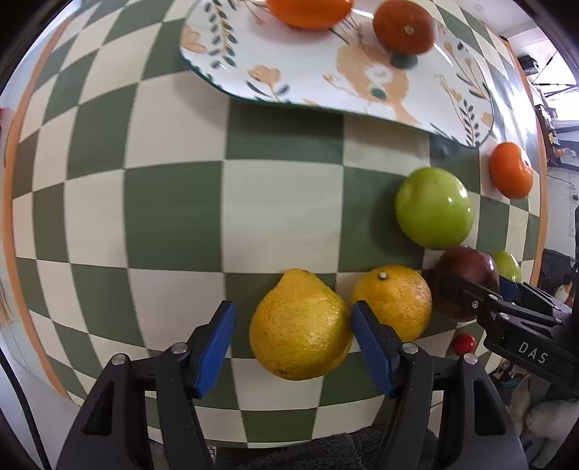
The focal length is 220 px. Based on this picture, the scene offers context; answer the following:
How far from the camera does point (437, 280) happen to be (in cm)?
14.4

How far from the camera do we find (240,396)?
6.62 inches

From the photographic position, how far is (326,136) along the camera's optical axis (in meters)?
0.14

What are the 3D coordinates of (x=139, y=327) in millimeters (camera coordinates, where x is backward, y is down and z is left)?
(-144, 68, 127)

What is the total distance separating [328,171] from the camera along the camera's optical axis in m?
0.14

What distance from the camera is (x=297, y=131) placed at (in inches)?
5.20

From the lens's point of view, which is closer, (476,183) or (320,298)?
(320,298)

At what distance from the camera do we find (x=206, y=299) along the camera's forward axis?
146 millimetres

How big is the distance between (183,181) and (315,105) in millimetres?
94

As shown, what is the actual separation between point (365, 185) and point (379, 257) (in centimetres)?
5.4

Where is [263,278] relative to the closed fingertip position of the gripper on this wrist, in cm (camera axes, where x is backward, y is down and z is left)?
(-1.8, -1.2, 1.9)

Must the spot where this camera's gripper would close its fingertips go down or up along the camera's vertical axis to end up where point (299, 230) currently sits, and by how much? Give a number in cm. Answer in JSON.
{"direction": "up", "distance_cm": 4.5}

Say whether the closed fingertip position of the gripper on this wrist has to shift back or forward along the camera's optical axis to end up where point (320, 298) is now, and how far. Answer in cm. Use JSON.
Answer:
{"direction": "back", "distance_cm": 2.6}

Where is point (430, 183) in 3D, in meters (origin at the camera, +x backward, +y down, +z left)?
(-0.108, -0.037, -0.082)

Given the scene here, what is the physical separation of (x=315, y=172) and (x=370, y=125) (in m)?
0.06

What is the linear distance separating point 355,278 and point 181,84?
0.637 feet

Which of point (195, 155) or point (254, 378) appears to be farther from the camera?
point (254, 378)

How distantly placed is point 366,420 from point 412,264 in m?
0.21

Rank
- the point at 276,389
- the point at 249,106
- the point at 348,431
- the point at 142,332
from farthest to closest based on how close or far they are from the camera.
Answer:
1. the point at 348,431
2. the point at 276,389
3. the point at 142,332
4. the point at 249,106

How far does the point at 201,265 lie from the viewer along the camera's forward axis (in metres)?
0.14

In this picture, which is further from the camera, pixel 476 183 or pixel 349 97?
pixel 476 183

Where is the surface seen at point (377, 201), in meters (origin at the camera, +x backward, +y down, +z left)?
(-0.148, -0.031, -0.061)

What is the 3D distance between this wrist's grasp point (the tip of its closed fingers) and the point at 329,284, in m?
0.04

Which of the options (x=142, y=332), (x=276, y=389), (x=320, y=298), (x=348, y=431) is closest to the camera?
(x=320, y=298)

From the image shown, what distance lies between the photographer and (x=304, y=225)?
0.475ft

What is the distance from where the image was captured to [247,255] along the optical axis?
144 mm

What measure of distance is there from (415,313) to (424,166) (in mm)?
115
